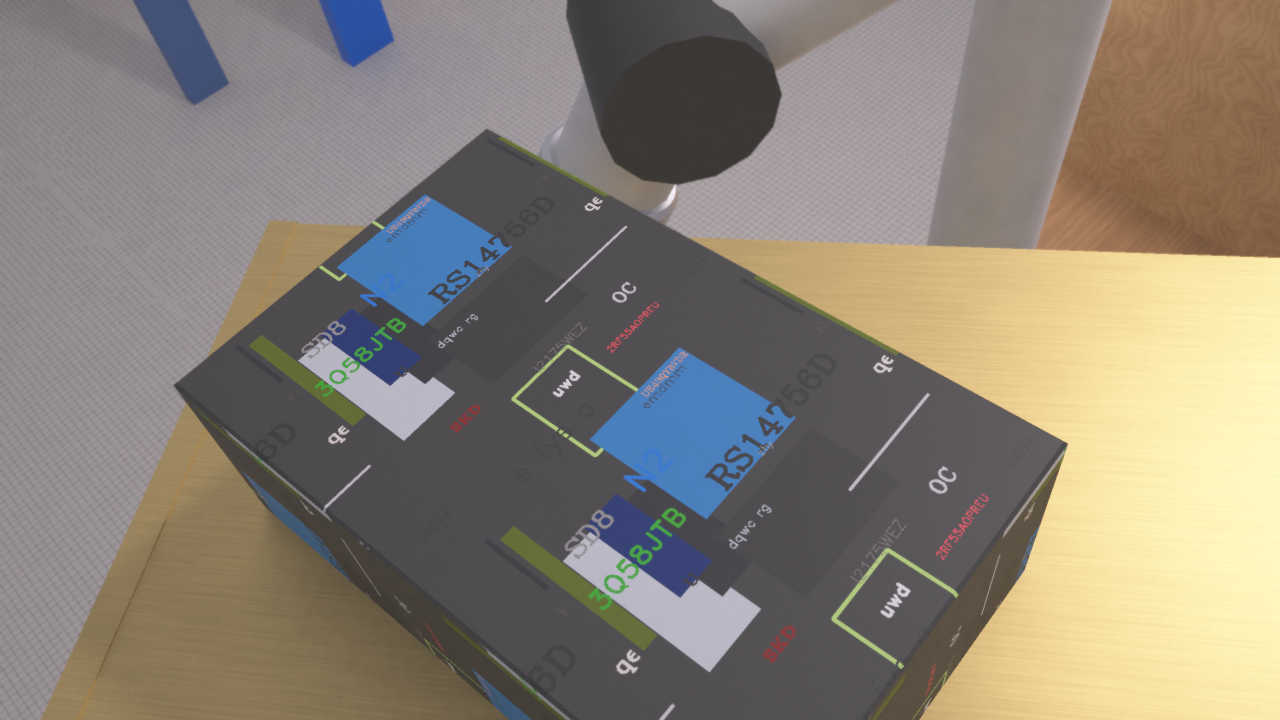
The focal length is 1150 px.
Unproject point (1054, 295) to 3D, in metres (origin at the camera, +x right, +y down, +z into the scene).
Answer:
(0.111, -0.017, 0.308)

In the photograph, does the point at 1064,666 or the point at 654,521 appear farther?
the point at 1064,666

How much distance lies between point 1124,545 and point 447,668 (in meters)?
0.158

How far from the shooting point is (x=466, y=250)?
265 millimetres

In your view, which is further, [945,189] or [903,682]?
[945,189]

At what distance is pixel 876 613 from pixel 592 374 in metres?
0.076

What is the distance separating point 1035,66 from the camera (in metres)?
0.543

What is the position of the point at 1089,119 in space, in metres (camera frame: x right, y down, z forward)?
(0.468, -0.250, 1.193)

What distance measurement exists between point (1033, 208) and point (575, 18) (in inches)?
10.72

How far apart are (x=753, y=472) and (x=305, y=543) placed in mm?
127

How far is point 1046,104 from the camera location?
561 mm

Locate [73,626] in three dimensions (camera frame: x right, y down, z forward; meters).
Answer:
(-0.945, 0.444, 1.911)

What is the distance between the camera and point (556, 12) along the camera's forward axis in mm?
2766

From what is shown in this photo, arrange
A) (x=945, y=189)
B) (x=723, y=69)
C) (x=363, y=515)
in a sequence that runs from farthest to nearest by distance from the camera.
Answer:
(x=945, y=189) > (x=723, y=69) > (x=363, y=515)

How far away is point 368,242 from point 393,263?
1.0 cm

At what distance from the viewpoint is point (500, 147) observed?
28.5cm

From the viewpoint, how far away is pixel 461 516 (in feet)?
0.731

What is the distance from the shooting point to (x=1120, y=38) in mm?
1103

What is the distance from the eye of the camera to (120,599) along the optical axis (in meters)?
0.284

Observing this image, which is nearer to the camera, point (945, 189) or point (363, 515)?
point (363, 515)

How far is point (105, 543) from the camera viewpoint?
6.569 feet

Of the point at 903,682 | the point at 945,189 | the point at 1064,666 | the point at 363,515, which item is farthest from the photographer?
the point at 945,189
